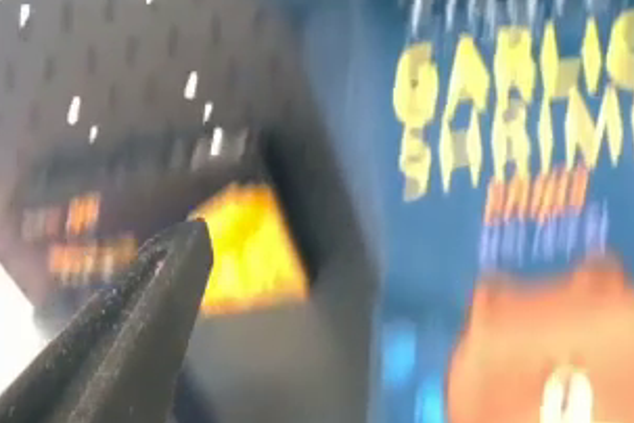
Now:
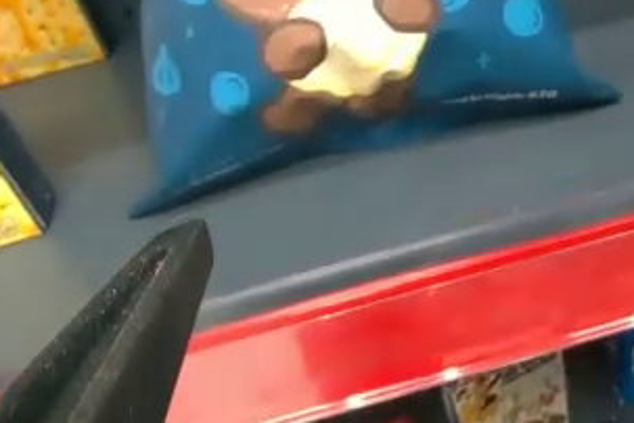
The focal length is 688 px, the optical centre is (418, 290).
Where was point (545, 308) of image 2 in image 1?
out of view
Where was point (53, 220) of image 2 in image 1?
out of view
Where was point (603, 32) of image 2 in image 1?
out of view
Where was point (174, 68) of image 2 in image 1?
out of view
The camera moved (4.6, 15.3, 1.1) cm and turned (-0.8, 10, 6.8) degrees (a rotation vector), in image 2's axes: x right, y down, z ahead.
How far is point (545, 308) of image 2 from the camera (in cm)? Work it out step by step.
Match in image 1: out of view, so can't triangulate
Estimated depth ≈ 25.2 cm
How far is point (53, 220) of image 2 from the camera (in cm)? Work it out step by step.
Match in image 1: out of view, so can't triangulate
Estimated depth ≈ 30.0 cm
